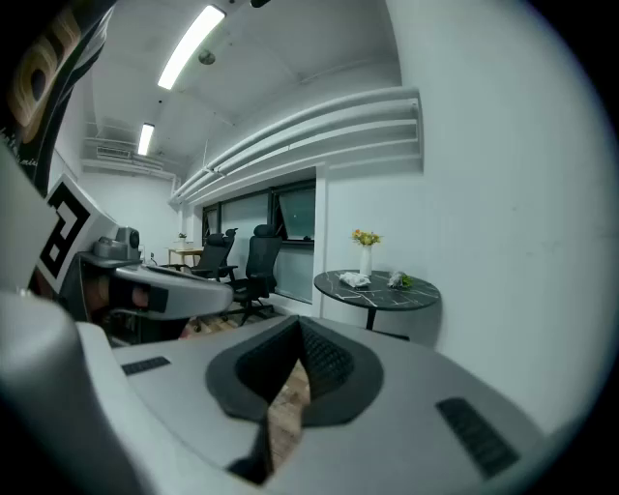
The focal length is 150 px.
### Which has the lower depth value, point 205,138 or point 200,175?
point 200,175

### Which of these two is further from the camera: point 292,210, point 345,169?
point 292,210

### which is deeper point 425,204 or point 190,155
point 190,155

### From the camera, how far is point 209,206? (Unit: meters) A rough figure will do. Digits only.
3.5

